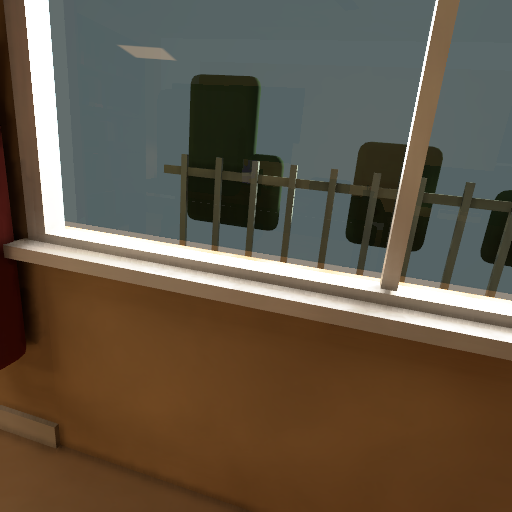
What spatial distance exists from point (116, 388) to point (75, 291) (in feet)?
1.184

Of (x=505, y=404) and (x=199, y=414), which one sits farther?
(x=199, y=414)

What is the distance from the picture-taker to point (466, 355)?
87.1 centimetres

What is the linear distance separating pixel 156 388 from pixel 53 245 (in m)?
0.560

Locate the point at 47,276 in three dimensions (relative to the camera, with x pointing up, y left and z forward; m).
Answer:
(-0.068, 0.687, 1.182)

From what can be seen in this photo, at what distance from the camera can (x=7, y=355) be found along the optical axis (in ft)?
3.789

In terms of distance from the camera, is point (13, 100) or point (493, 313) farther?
point (13, 100)

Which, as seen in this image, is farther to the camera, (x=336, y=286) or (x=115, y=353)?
(x=115, y=353)

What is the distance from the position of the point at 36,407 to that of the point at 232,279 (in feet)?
3.338

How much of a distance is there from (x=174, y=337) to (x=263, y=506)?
2.106 ft

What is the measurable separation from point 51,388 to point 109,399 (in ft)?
0.825

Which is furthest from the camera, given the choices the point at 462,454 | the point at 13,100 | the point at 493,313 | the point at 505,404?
the point at 13,100

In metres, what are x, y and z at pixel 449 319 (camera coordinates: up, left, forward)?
(-0.148, -0.451, 0.835)

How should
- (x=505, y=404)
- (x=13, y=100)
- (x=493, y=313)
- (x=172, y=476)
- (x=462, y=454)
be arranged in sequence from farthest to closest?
(x=172, y=476) → (x=13, y=100) → (x=462, y=454) → (x=505, y=404) → (x=493, y=313)

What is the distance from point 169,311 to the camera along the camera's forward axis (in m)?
1.082

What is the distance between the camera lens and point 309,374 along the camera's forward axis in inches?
39.55

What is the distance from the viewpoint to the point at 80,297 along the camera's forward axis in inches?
45.88

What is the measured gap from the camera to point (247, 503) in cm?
119.7

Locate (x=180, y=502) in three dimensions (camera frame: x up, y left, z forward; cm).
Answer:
(-83.2, 25.5, 120.9)

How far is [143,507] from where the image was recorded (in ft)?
3.879

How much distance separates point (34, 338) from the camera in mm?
1275

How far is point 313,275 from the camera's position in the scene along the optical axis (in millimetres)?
959

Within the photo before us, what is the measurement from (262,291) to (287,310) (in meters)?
0.080
